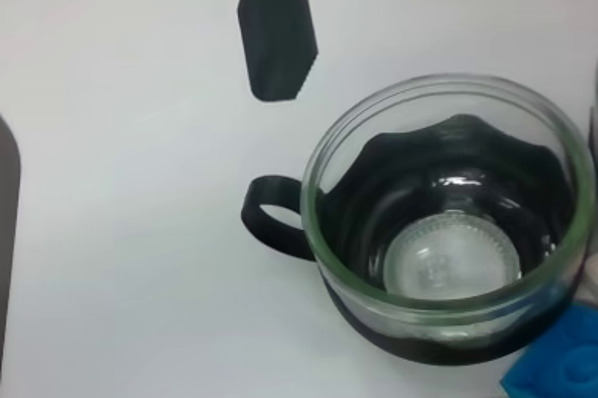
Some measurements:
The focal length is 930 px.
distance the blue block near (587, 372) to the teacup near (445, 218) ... 0.068 metres
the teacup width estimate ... 0.081 metres
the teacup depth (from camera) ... 0.300 metres
